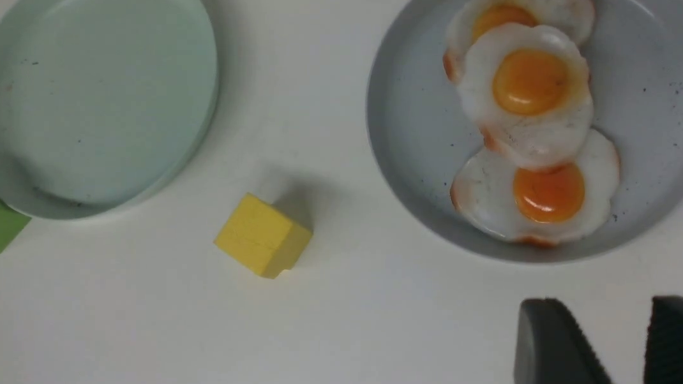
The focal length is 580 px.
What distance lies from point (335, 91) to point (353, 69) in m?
0.018

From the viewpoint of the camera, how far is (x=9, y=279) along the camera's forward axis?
400 millimetres

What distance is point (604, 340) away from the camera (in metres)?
0.288

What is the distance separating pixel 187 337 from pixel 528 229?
0.687 ft

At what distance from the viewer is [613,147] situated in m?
0.301

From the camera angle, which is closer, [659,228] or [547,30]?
[659,228]

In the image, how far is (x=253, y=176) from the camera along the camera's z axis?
36.7cm

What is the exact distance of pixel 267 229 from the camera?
0.318m

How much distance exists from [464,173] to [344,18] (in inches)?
5.23

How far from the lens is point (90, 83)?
41.5 centimetres

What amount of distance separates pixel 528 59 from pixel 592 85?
0.041 m

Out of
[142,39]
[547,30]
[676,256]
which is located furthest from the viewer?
[142,39]

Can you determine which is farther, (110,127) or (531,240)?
(110,127)

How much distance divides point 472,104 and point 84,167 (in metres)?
0.258

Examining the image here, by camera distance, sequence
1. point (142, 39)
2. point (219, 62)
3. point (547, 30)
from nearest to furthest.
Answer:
point (547, 30) < point (219, 62) < point (142, 39)

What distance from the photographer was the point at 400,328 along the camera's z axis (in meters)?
0.319

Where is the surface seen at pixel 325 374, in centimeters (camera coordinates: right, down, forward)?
(-0.9, 10.3, 32.5)

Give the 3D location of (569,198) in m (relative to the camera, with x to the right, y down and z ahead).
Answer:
(0.119, 0.003, 0.298)

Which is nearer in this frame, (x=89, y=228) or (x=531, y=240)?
(x=531, y=240)

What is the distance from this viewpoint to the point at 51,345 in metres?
0.379

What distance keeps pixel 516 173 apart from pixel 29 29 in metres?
0.362

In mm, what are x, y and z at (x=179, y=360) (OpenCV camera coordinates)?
(-97, 101, 352)

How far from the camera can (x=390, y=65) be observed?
13.66 inches
